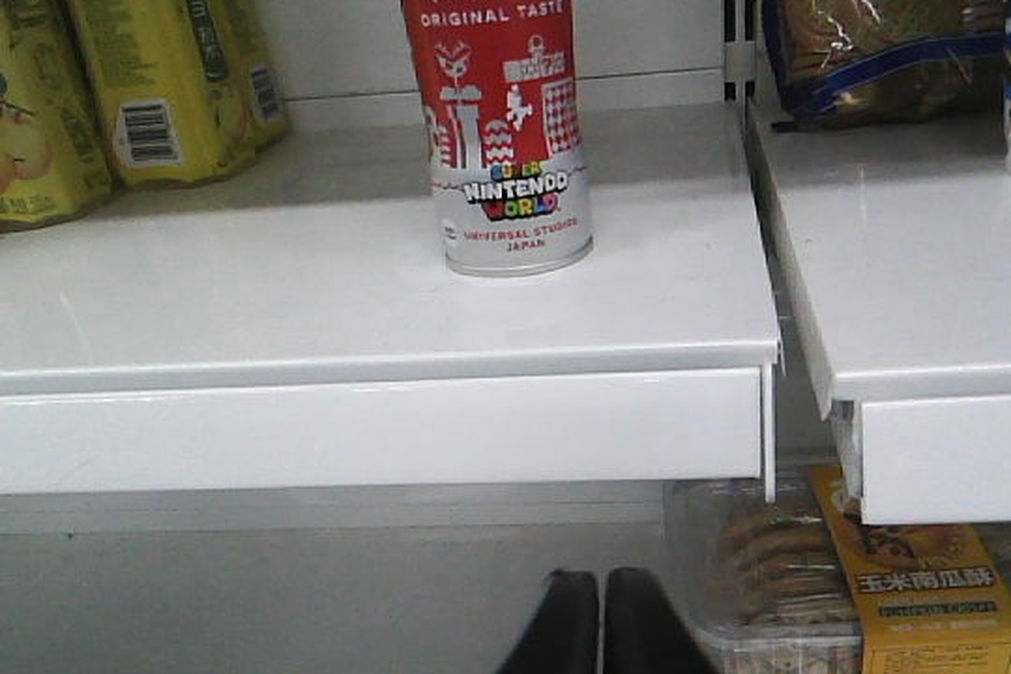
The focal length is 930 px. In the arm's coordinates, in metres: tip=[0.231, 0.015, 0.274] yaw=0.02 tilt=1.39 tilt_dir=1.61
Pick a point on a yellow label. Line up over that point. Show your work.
Yellow label: pixel (942, 631)
Spot straight below the gripper: below the image
Offset right in the image ≈ 0.146 m
Offset up in the image ≈ 0.229 m
Image right, in the arm's axes = (cos(yaw), sin(yaw)) = (cos(0.02), sin(0.02)) = (1.000, 0.020)
Image up, in the arm's axes = (-sin(yaw), cos(yaw)) = (-0.020, 1.000)
Move = offset right × image right + offset up × image up = 0.146 × (1.000, 0.020) + 0.229 × (-0.020, 1.000) = (0.141, 0.232) m
Target = tip + move = (0.231, 0.015) + (0.141, 0.232) = (0.372, 0.247) m
Distance to move = √(0.141² + 0.232²) = 0.271 m
Lined up to begin with (within 0.02 m)? 0.271 ≥ 0.02, so no
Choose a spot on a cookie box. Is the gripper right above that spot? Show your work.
Cookie box: pixel (762, 600)
Spot straight below the gripper: below the image
Offset right in the image ≈ 0.067 m
Offset up in the image ≈ 0.265 m
Image right, in the arm's axes = (cos(yaw), sin(yaw)) = (cos(0.02), sin(0.02)) = (1.000, 0.020)
Image up, in the arm's axes = (-sin(yaw), cos(yaw)) = (-0.020, 1.000)
Move = offset right × image right + offset up × image up = 0.067 × (1.000, 0.020) + 0.265 × (-0.020, 1.000) = (0.062, 0.266) m
Target = tip + move = (0.231, 0.015) + (0.062, 0.266) = (0.293, 0.281) m
Distance to move = √(0.062² + 0.266²) = 0.273 m
Lined up (within 0.02 m)? 0.273 ≥ 0.02, so no
